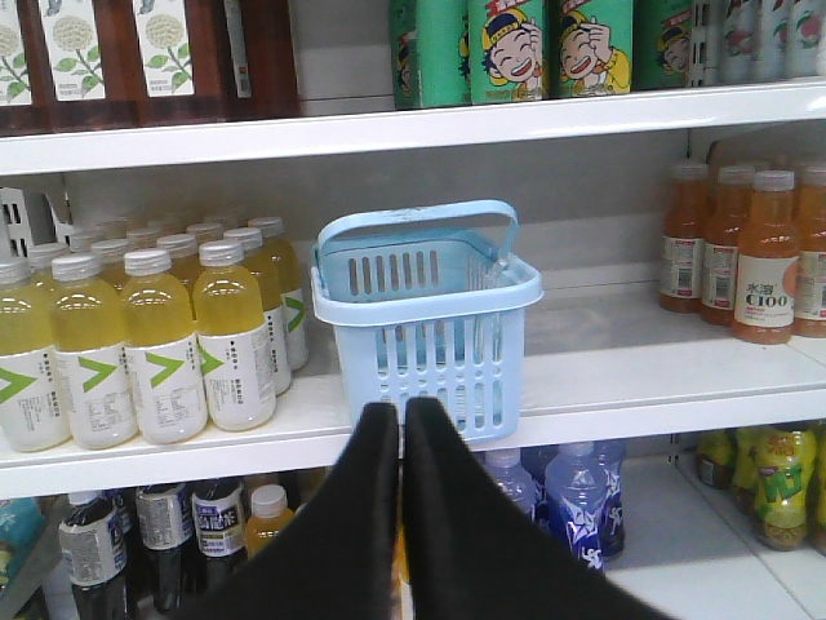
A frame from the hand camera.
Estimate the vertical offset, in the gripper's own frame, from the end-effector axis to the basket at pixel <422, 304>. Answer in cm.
Down 12.8 centimeters
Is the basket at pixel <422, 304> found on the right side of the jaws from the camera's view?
Yep
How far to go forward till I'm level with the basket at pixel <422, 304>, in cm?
36.0 centimeters
